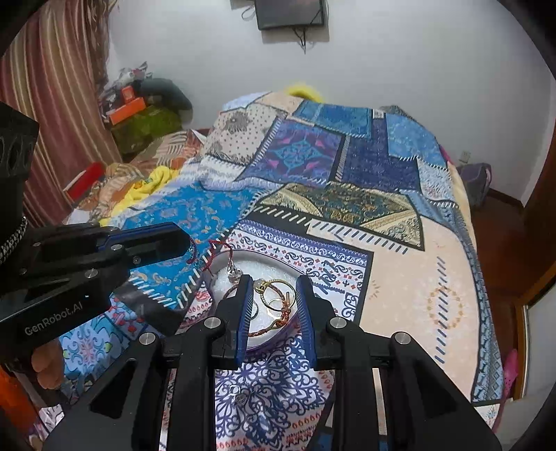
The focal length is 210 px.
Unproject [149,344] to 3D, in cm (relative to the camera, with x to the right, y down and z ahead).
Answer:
(-4.4, 4.2, 6.0)

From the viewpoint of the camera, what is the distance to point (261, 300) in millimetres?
184

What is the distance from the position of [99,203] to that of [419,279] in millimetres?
1027

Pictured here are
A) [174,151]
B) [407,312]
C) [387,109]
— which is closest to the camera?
[407,312]

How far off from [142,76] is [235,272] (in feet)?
5.930

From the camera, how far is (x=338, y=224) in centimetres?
26.1

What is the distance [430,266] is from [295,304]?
0.596ft

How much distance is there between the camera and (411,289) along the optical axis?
195 mm

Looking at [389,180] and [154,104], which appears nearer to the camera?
[389,180]

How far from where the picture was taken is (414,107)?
37.34 inches

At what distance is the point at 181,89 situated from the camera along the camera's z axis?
135.9 cm

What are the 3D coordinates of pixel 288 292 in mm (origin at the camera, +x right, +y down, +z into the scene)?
(16, 56, 184)

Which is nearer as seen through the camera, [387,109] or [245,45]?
[387,109]

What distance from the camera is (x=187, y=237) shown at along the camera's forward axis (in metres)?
0.124

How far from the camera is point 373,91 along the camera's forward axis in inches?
39.13

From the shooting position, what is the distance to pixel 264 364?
16.0cm

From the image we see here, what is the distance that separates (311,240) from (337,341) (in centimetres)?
18.5
